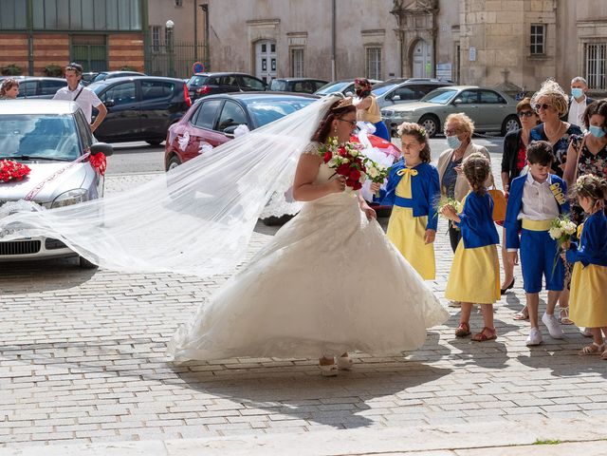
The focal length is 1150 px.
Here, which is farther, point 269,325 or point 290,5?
point 290,5

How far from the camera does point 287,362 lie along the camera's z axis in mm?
7996

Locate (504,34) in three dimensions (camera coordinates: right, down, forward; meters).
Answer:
(6.63, -6.38, 37.94)

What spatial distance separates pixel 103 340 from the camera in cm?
859

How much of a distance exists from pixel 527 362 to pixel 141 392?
2686 mm

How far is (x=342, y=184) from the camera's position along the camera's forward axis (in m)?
7.58

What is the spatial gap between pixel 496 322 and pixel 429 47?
3502 centimetres

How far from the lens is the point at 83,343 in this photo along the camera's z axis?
8492mm

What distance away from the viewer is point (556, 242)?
853cm

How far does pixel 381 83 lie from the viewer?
34.8m

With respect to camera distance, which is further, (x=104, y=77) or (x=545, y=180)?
(x=104, y=77)

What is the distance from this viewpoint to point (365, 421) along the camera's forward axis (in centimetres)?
655

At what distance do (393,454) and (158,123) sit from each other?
22.1 meters

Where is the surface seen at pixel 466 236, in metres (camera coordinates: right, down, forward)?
(1.24, 0.06, 8.75)

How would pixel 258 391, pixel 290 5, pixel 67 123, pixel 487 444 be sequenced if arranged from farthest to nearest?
1. pixel 290 5
2. pixel 67 123
3. pixel 258 391
4. pixel 487 444

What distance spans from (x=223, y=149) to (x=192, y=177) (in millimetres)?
319

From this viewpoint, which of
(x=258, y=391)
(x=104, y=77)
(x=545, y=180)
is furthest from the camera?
(x=104, y=77)

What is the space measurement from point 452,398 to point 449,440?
3.45ft

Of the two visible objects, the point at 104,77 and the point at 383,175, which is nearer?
the point at 383,175

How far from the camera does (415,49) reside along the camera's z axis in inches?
1746

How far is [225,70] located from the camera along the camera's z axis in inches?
2133

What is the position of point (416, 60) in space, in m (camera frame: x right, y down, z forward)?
(4.37, -6.46, 44.31)

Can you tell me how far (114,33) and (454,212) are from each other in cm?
4528
